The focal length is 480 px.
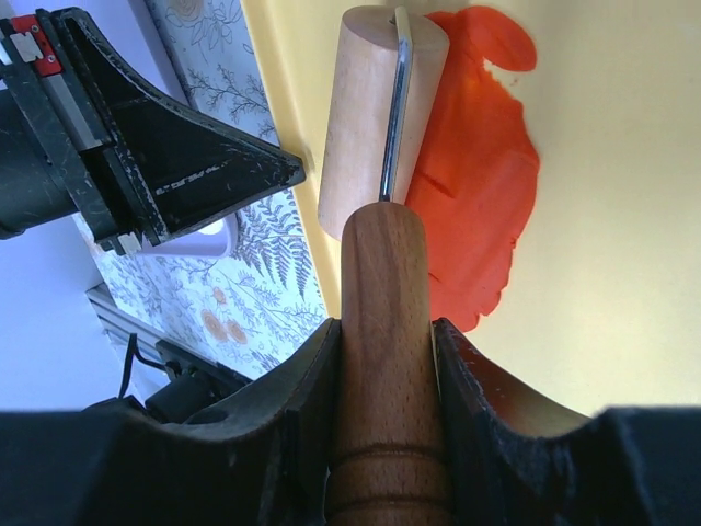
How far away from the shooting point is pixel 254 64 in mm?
268

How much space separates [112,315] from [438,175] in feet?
2.063

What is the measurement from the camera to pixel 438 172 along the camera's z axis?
216 mm

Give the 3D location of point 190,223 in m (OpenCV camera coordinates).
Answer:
(-0.077, -0.019, 0.237)

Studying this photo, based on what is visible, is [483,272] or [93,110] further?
[483,272]

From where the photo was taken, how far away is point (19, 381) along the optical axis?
69.9 cm

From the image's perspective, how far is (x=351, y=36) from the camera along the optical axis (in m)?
0.168

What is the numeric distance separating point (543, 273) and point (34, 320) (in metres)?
0.728

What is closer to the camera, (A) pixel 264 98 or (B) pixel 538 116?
(B) pixel 538 116

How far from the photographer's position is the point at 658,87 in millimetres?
145

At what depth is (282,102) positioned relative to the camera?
259mm

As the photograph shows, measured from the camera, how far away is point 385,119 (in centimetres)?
17.7

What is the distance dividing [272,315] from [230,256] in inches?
2.26

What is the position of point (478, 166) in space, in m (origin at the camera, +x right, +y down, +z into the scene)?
(0.055, -0.042, 0.201)

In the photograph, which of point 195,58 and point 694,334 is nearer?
point 694,334

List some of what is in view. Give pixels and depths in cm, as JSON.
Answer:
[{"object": "dough", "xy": [482, 163], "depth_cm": 19.9}, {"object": "roller", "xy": [360, 121], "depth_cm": 18.0}, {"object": "tray", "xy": [667, 220], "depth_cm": 16.0}]

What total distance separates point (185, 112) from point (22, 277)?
1.948 feet

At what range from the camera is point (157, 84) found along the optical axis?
0.329 m
